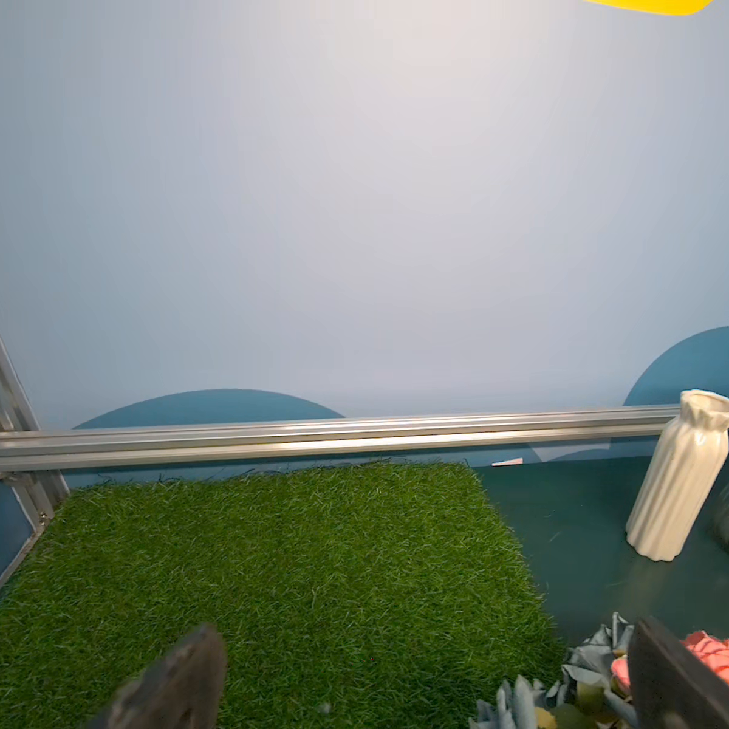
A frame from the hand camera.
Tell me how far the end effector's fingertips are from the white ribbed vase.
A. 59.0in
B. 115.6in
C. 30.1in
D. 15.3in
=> D.
